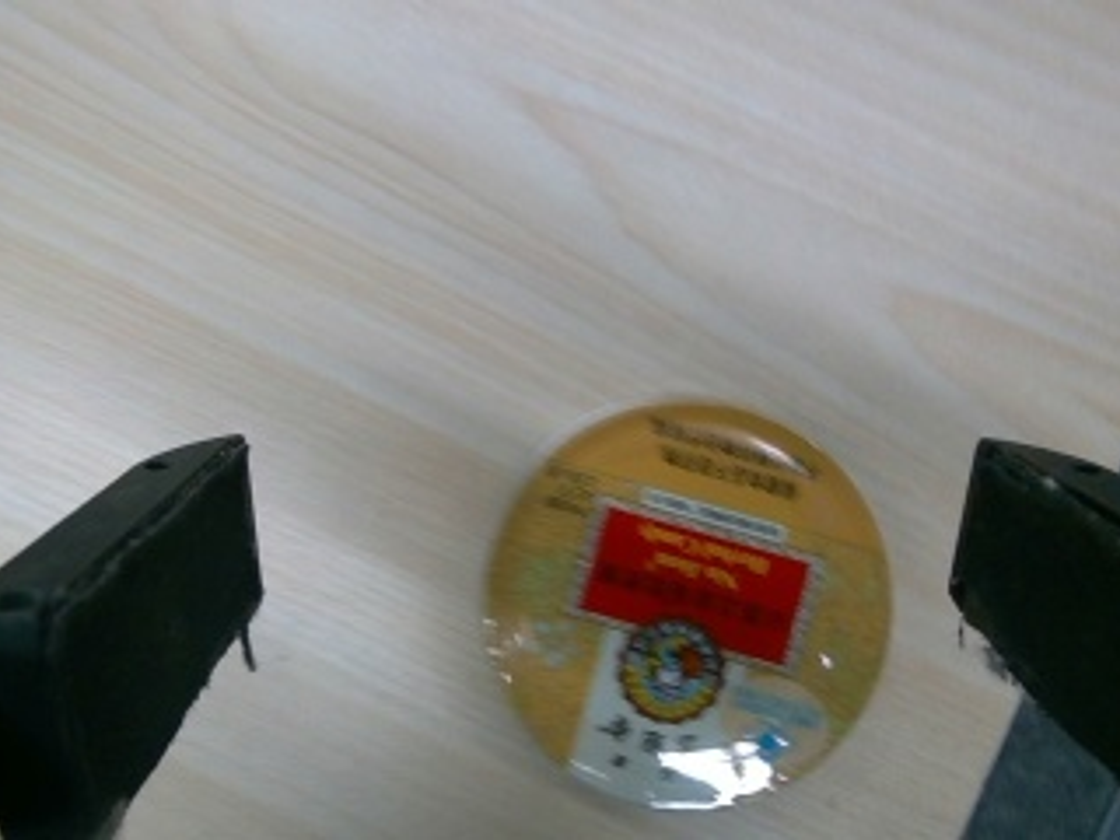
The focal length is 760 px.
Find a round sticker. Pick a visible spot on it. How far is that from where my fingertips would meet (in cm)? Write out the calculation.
Where the fingertips would meet: at (594, 463), depth ≈ 11.2 cm
Round sticker: at (687, 603), depth ≈ 12.9 cm
Forward = object depth - fingertip depth = 12.9 - 11.2 = 1.7 cm
Right of the fingertips ≈ 1.7 cm
Down from the fingertips ≈ 2.5 cm
Distance = sqrt(forward^2 + right^2 + down^2) = sqrt(1.7^2 + 1.7^2 + 2.5^2) = 3.5 cm
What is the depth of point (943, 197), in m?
0.158
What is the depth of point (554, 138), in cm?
15.7
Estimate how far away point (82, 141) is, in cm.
15.5
